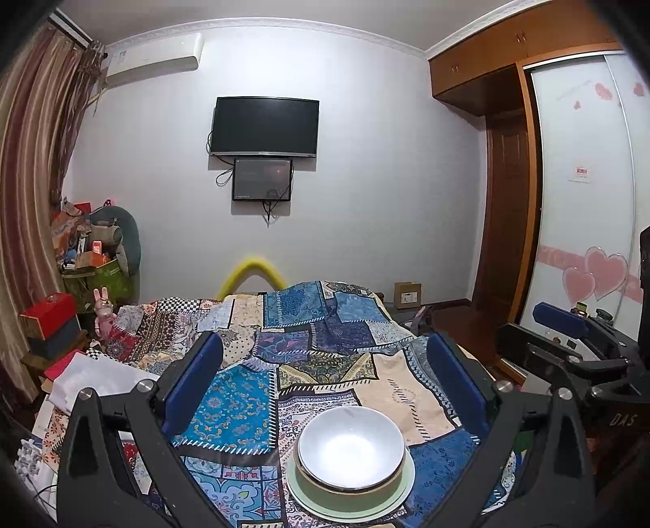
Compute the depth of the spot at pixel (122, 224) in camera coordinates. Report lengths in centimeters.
130 centimeters from the camera.
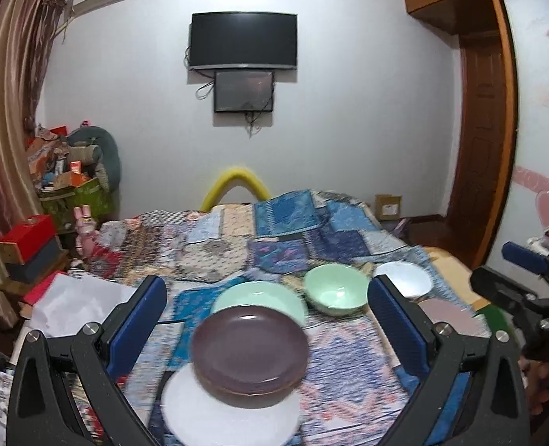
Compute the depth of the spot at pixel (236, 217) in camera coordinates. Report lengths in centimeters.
100 centimeters from the camera.
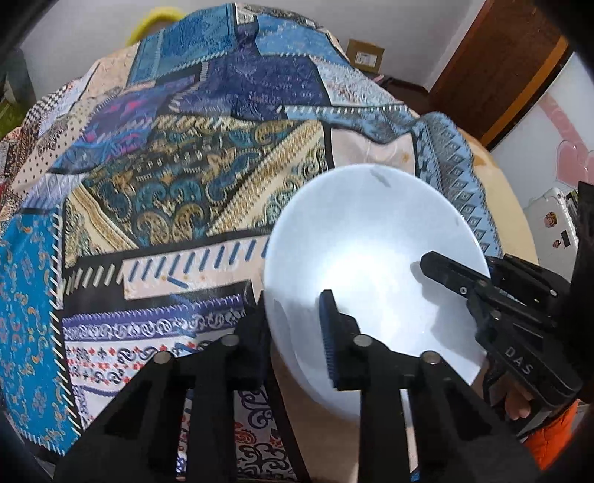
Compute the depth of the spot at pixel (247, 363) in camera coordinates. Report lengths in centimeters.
7 centimeters from the camera.
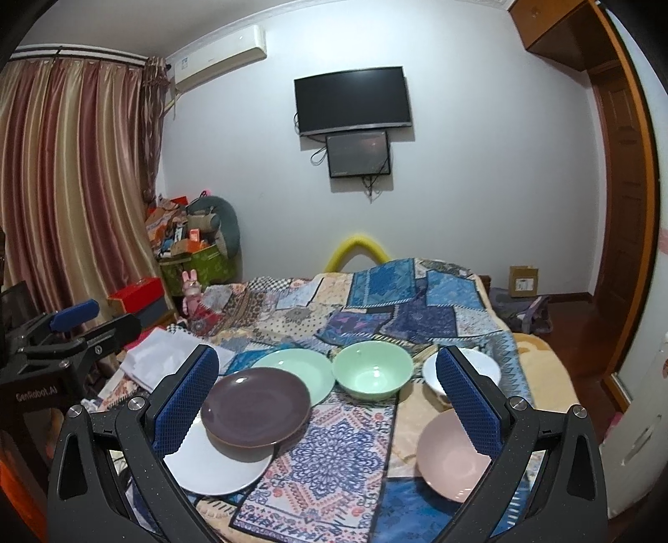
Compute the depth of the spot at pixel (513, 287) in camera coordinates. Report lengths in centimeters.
130 centimeters from the camera.
